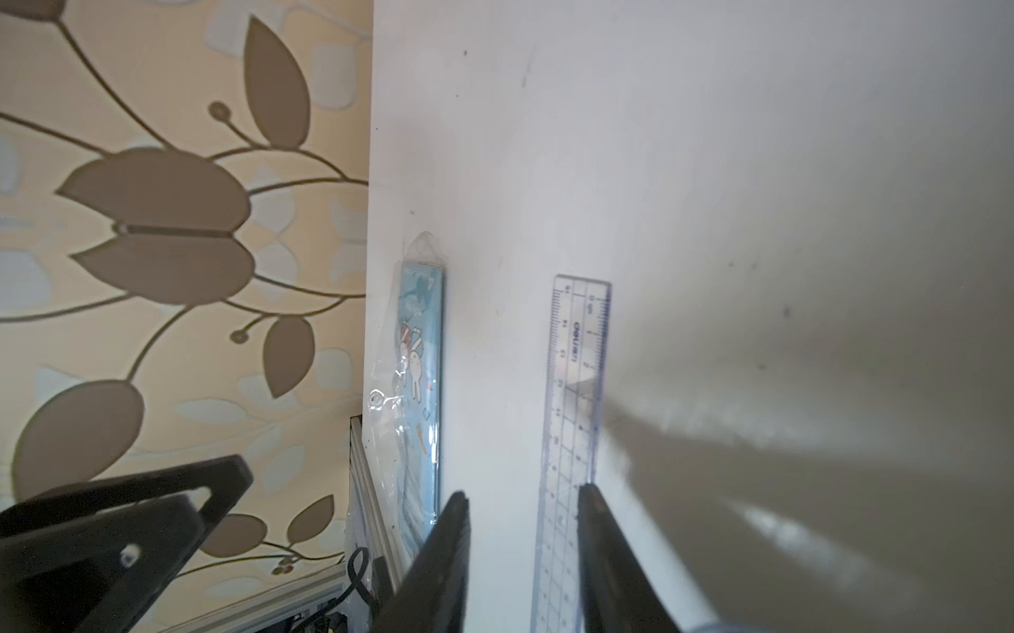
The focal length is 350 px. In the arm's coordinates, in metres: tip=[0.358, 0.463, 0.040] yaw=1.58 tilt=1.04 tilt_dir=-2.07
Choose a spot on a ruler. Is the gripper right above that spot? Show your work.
Ruler: at (575, 412)
Where the gripper would land: (598, 480)
Offset right in the image ≈ -0.011 m
Offset up in the image ≈ 0.018 m
Image right, in the arm's axes = (cos(yaw), sin(yaw)) = (cos(1.58), sin(1.58)) = (-0.009, 1.000)
Image up, in the arm's axes = (-sin(yaw), cos(yaw)) = (-1.000, -0.009)
Move = offset right · image right + offset up · image up = -0.011 · (-0.009, 1.000) + 0.018 · (-1.000, -0.009) = (-0.018, -0.011) m
Goal = tip + move = (0.358, 0.463) + (-0.018, -0.011) = (0.340, 0.452) m
Distance to move = √((-0.018)² + (-0.011)²) = 0.021 m
Lined up (within 0.02 m)? 0.021 ≥ 0.02, so no
